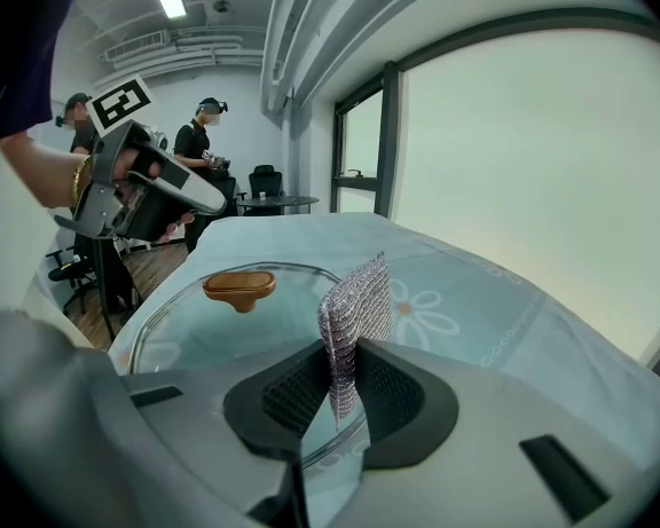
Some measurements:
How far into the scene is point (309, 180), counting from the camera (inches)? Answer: Around 72.7 inches.
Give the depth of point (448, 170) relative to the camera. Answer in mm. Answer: Around 707 millimetres.
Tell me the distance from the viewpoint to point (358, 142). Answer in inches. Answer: Around 55.9 inches.
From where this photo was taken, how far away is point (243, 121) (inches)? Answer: Around 79.8 inches.
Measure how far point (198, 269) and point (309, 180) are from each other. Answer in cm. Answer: Around 181.4 centimetres.
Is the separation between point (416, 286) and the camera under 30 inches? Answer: Yep.
